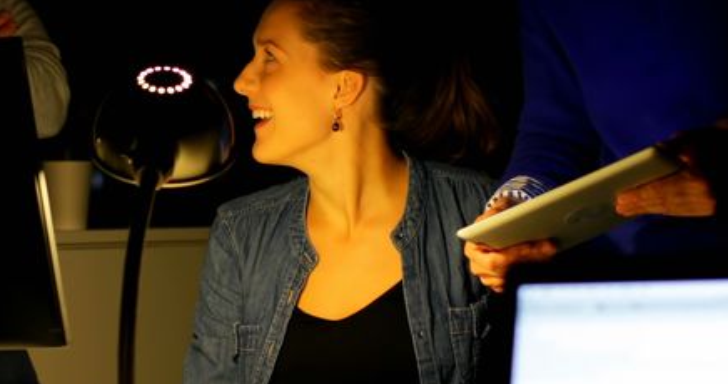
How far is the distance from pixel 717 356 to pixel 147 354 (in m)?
2.59

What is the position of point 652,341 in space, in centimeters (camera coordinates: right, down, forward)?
(17, 9, 102)

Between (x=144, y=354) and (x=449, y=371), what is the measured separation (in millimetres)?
1147

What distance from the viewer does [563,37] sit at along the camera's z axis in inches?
98.4

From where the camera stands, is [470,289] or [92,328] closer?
[470,289]

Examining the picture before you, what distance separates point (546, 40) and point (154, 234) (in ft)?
4.01

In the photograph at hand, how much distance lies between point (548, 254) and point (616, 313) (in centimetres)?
103

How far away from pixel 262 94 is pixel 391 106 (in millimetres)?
220

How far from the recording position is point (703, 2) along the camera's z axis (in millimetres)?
2358

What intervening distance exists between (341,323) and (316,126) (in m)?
0.36

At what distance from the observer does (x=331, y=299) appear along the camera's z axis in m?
2.60

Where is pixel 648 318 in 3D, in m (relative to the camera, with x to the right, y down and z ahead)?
(0.17, 0.08, 1.02)

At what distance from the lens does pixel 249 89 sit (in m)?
2.77

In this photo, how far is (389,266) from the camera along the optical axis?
2621 millimetres

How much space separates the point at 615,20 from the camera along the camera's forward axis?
7.93 feet

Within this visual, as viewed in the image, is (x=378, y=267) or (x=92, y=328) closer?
(x=378, y=267)

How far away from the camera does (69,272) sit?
3332 millimetres

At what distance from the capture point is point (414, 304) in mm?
2542

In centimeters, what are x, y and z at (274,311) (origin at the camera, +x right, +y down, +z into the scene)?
(-14, 19, 257)

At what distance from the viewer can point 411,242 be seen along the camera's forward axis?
2.61 metres
